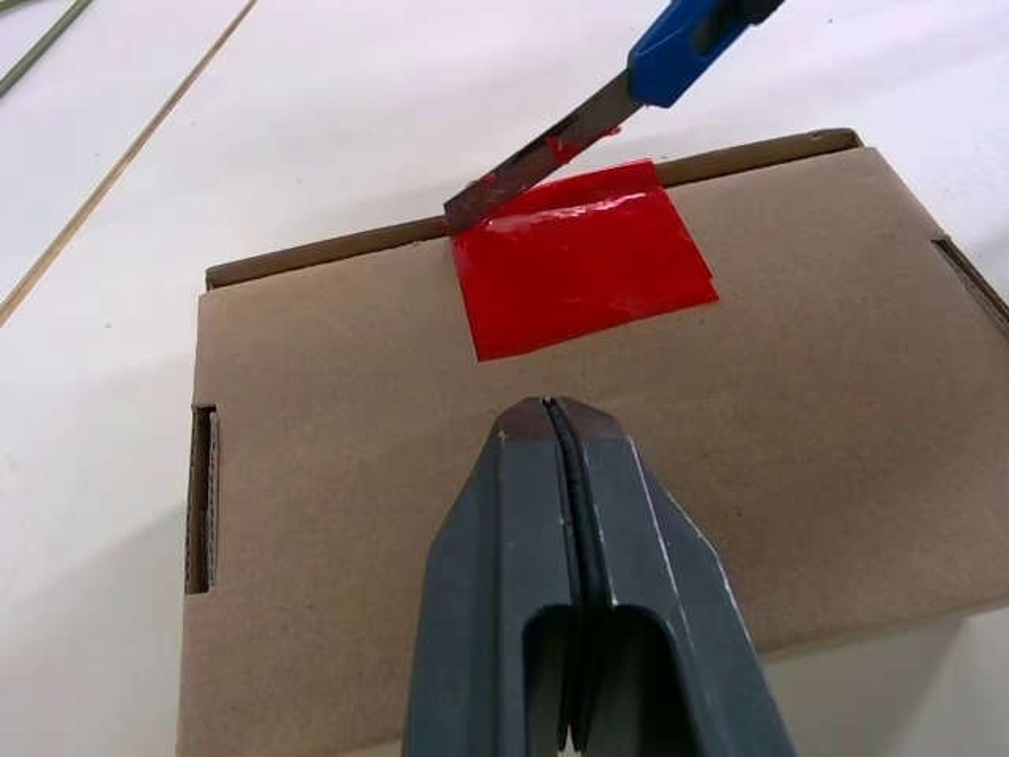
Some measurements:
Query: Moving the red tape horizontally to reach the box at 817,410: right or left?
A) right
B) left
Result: A
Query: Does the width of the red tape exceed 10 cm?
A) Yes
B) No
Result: B
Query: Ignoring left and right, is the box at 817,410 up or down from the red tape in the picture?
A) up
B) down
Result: B
